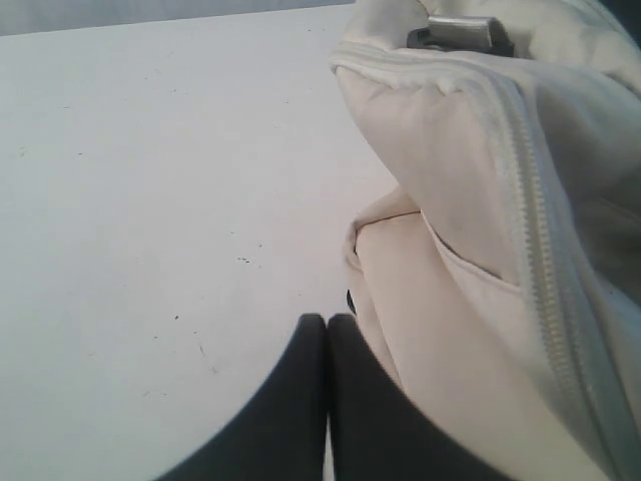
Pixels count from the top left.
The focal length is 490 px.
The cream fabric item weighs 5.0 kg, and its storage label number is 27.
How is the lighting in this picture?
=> The lighting is soft and fairly dim, without harsh glare.
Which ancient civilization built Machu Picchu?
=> Machu Picchu was built by the Inca in the 15th century.
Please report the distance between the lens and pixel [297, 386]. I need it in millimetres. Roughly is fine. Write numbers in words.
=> Eighty-four millimetres
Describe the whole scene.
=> A pale, mostly bare surface with a few small dark marks fills the left and middle of the view. On the right is a bulky cream fabric item with thick seams and a dark clip or buckle-like piece near its top. A dark pointed shape, likely part of the gripper, rises from the bottom edge.
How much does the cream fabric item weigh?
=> 5.0 kg
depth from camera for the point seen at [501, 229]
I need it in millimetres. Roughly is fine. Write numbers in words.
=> One hundred sixteen millimetres
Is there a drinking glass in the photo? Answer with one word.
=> No
